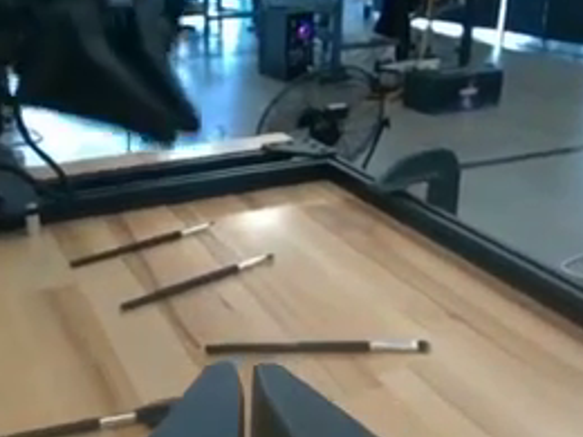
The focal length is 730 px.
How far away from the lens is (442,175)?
0.729 metres

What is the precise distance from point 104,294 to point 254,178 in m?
0.258

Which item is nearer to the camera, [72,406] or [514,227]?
[72,406]

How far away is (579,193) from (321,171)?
8.686 ft

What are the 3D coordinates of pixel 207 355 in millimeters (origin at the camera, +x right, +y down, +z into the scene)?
(-54, 86, 453)

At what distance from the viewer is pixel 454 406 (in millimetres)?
417

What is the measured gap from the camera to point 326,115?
2.953 m

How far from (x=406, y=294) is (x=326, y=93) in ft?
9.538

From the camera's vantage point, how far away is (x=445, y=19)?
15.494 ft

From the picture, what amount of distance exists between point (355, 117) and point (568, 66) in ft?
9.396

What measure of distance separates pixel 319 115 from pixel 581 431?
8.564 feet

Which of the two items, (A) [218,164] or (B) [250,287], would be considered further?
(A) [218,164]

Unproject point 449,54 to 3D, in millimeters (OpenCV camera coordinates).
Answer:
(941, -993, 4749)

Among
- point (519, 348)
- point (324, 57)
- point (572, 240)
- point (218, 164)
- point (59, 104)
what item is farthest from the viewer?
point (324, 57)

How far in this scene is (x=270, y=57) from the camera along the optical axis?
15.332ft

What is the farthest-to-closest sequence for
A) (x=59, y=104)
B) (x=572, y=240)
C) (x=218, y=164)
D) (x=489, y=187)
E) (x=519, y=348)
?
(x=489, y=187) > (x=572, y=240) > (x=218, y=164) > (x=519, y=348) > (x=59, y=104)

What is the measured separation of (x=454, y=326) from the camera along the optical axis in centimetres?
50.3

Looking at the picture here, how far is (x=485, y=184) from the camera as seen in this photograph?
3249mm

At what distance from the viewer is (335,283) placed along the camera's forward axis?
55.4 centimetres

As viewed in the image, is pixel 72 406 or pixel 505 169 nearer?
pixel 72 406

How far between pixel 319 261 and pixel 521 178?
2919mm

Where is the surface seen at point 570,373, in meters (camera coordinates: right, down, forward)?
(0.163, 0.093, 0.455)

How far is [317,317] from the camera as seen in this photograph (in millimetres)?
505
